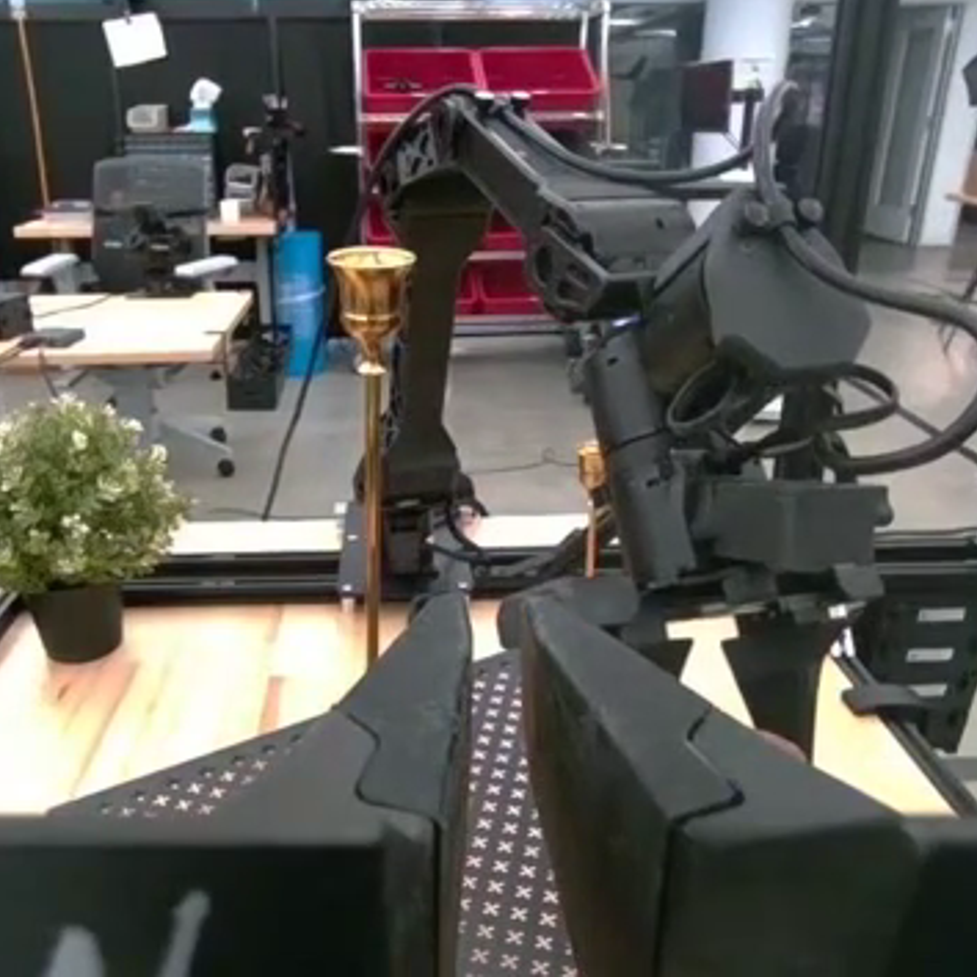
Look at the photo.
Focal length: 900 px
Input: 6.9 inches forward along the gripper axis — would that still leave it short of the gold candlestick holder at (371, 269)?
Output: Yes.
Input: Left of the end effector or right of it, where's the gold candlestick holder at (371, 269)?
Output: Left!
